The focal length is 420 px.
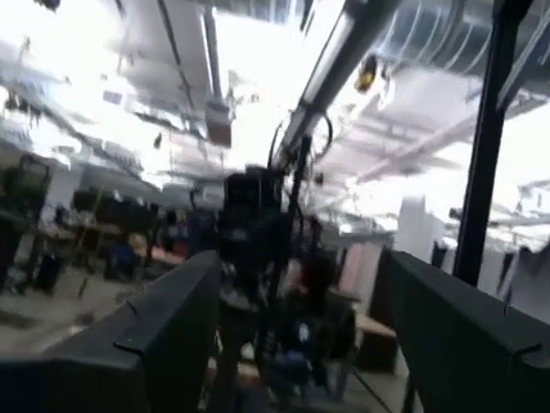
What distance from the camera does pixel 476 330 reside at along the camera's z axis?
69mm

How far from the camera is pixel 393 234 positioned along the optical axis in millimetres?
5309

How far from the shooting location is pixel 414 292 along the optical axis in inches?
3.50

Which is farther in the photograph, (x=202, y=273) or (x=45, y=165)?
(x=45, y=165)

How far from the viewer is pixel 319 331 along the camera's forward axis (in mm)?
1786

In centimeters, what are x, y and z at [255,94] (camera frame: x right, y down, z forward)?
(-21.9, -123.1, 456.8)

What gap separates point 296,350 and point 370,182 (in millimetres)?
3846

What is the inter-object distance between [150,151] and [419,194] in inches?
141.27

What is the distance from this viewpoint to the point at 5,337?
12.516 ft

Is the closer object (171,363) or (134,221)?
(171,363)

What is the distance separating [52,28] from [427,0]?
3482 millimetres

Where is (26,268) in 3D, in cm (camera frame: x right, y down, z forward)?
(-322.1, 79.9, 533.2)

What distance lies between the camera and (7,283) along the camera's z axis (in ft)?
16.956

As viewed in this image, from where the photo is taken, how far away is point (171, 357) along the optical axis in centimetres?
6.5

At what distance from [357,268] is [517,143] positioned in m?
2.296

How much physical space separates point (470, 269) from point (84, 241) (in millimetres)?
5737

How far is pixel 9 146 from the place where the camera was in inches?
209.94

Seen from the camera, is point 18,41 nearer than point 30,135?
Yes

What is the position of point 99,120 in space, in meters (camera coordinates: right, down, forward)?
(-2.355, -1.157, 5.531)

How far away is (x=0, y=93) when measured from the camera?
5195 mm

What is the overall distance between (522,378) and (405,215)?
5355 mm

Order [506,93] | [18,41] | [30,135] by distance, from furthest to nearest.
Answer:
[30,135], [18,41], [506,93]

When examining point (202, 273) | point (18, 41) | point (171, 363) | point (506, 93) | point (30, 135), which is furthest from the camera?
point (30, 135)
